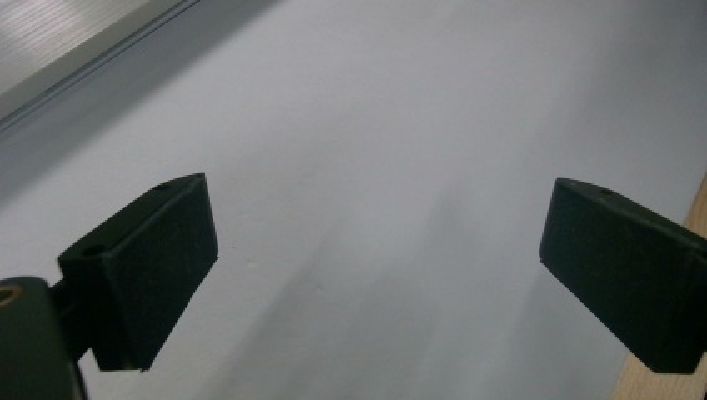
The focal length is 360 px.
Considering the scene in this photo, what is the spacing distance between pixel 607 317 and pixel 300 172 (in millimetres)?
119

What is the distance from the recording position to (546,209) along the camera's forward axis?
146 millimetres

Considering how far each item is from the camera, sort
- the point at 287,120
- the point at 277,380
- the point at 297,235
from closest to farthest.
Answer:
the point at 277,380
the point at 297,235
the point at 287,120

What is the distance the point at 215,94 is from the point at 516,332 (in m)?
0.17

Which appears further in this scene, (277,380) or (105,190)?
(105,190)

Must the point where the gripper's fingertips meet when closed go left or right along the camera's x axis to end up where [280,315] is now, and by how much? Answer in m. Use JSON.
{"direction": "left", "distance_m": 0.036}

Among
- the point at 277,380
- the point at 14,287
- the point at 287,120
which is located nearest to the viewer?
the point at 14,287

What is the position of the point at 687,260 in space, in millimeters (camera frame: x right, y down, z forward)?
(57, 10, 61)

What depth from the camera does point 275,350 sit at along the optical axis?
0.401ft

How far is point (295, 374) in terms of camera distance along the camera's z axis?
11.9cm

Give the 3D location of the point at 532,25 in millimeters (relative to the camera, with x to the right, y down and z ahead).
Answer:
(100, -98, 201)

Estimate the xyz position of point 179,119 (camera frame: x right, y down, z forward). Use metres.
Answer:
(-0.084, -0.039, 0.175)

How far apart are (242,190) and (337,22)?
118mm

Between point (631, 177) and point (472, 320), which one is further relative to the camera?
point (631, 177)

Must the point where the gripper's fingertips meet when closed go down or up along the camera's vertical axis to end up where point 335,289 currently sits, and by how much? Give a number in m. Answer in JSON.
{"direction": "down", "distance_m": 0.031}

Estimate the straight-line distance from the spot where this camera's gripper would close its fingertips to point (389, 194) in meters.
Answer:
0.04

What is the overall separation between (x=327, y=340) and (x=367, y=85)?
122mm

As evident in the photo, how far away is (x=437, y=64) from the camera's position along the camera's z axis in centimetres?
18.8

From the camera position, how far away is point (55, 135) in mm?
172

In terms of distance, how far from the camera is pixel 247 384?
11.8 centimetres

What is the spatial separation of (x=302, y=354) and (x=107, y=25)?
19.2 centimetres

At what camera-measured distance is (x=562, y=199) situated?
0.08 m

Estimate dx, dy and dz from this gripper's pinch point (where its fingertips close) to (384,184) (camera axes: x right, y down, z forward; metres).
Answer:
(0.003, -0.009, 0.042)

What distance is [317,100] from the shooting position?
17.8 centimetres

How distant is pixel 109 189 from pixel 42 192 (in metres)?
0.03

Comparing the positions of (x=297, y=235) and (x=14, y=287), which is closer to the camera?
(x=14, y=287)

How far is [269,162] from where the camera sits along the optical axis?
0.527 ft
